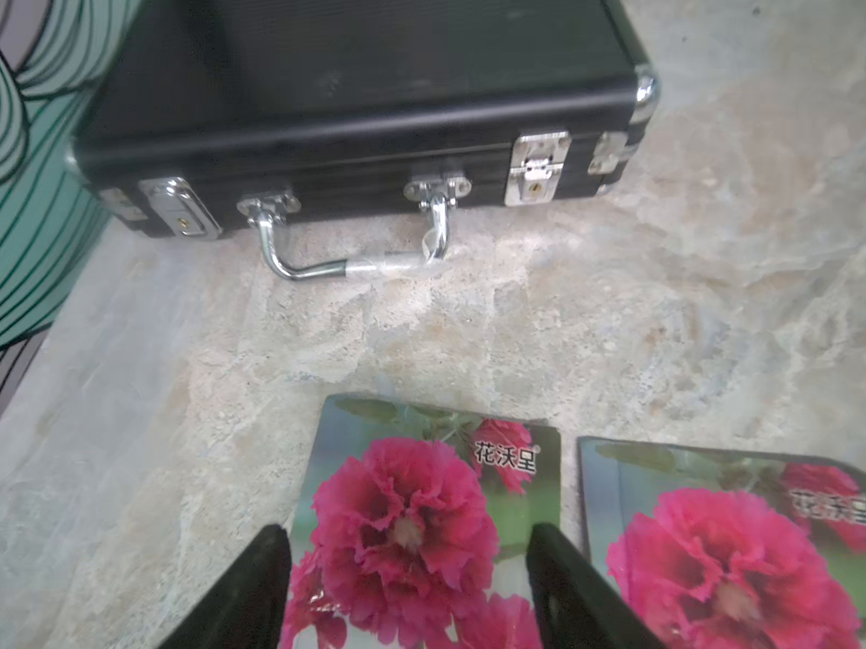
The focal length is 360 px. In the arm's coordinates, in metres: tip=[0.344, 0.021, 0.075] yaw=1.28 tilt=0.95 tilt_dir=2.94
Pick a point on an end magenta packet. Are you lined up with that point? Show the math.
End magenta packet: pixel (428, 494)
Spot straight below the gripper: (425, 535)
Error right in the picture ~ 0.002 m
Error up in the picture ~ 0.015 m
Picture right, in the arm's axes = (cos(yaw), sin(yaw)) = (cos(1.28), sin(1.28)) = (0.287, 0.958)
Picture up, in the arm's axes = (-sin(yaw), cos(yaw)) = (-0.958, 0.287)
Move = error right * picture right + error up * picture up = 0.002 * (0.287, 0.958) + 0.015 * (-0.958, 0.287) = (-0.014, 0.006) m
Target = tip + move = (0.344, 0.021) + (-0.014, 0.006) = (0.330, 0.027) m
Distance to move = sqrt((-0.014)**2 + 0.006**2) = 0.015 m
Lined up (within 0.02 m)? 0.015 < 0.02, so yes
